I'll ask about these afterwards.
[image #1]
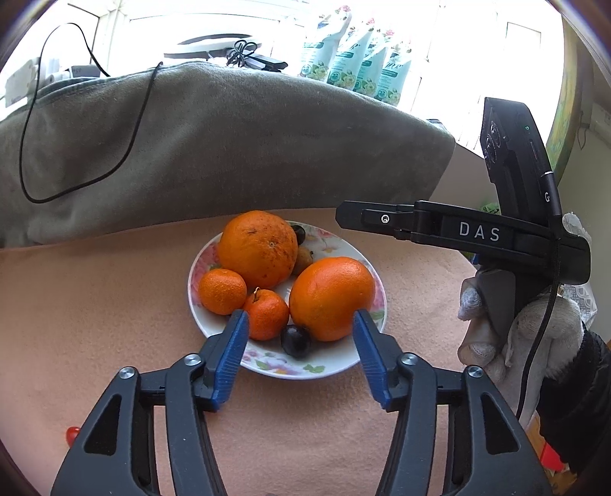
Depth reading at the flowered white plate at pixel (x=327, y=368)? approximately 0.151 m
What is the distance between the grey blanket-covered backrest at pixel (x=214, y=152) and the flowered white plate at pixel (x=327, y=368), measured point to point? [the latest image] approximately 0.218 m
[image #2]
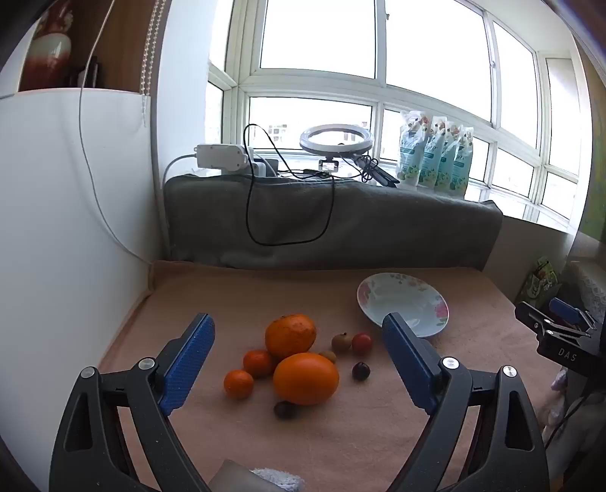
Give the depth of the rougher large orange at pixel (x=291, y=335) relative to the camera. approximately 0.275 m
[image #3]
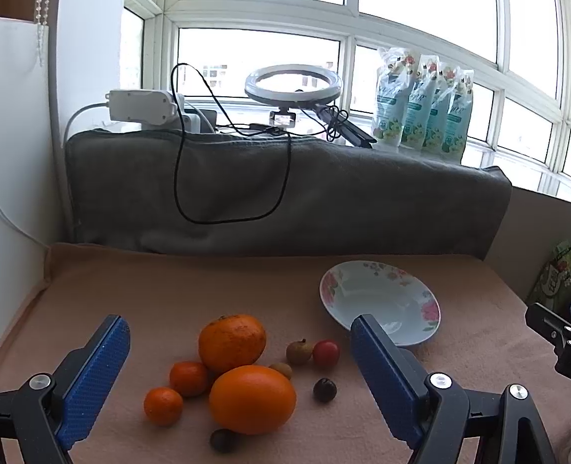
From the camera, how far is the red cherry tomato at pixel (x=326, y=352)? approximately 0.320 m
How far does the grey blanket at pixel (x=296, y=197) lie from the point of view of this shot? approximately 0.445 m
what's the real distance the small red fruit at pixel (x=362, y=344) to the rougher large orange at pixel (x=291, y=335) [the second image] approximately 0.111 m
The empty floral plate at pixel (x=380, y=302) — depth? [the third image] approximately 0.435 m
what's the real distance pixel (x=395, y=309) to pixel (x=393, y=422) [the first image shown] approximately 0.128 m
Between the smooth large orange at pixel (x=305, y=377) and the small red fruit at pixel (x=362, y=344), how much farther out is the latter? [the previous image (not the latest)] approximately 0.087 m
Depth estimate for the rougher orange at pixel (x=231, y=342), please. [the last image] approximately 0.271 m
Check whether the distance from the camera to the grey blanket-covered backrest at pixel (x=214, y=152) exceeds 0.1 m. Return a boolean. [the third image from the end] true
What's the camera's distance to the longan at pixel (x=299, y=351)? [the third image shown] approximately 0.319 m
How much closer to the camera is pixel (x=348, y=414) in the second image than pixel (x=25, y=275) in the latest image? 0.080 m
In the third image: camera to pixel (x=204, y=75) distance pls approximately 1.060 m
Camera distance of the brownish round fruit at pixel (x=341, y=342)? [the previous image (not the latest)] approximately 0.314 m
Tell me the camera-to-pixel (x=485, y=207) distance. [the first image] approximately 0.582 m
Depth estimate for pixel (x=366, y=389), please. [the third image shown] approximately 0.299 m
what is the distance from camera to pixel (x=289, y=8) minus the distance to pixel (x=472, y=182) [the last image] approximately 0.430 m
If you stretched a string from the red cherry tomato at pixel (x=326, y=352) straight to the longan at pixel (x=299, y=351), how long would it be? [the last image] approximately 0.031 m
